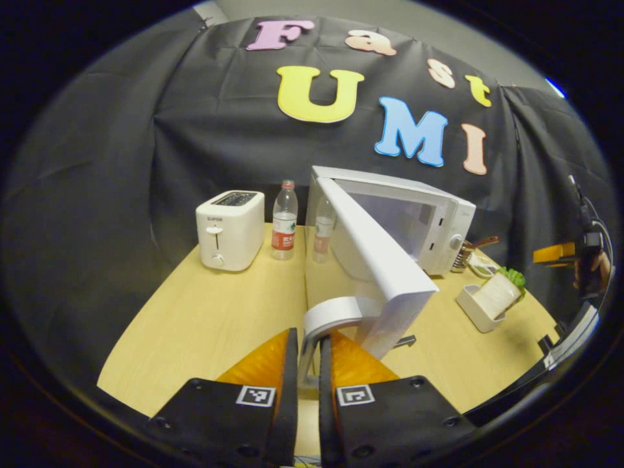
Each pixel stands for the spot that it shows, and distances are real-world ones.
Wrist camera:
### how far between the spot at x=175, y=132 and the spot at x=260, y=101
36.2 centimetres.

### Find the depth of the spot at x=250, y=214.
48.9 centimetres.

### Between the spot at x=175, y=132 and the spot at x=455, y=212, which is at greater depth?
The spot at x=175, y=132.

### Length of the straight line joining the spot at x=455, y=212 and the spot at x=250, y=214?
54.4 centimetres.

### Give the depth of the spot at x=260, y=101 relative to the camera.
62.4 centimetres.

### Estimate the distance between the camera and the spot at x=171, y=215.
74.1 centimetres.

